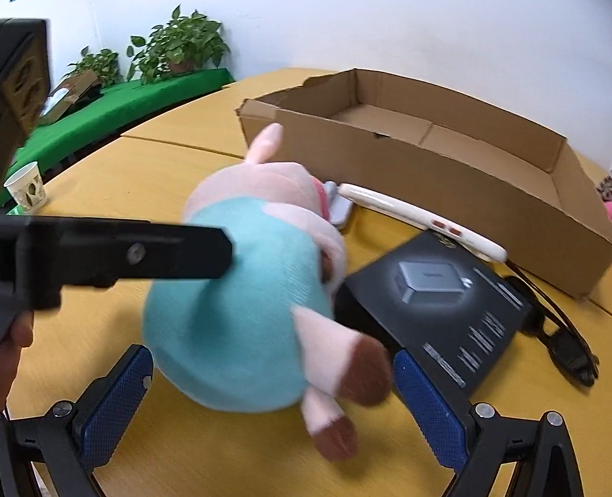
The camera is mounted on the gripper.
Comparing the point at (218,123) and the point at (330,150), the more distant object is the point at (218,123).
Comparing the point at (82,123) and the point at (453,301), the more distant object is the point at (82,123).
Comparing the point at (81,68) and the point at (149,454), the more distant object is the point at (81,68).
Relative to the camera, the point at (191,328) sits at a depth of eleven centimetres.
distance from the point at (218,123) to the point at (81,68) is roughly one hundred ninety-one centimetres
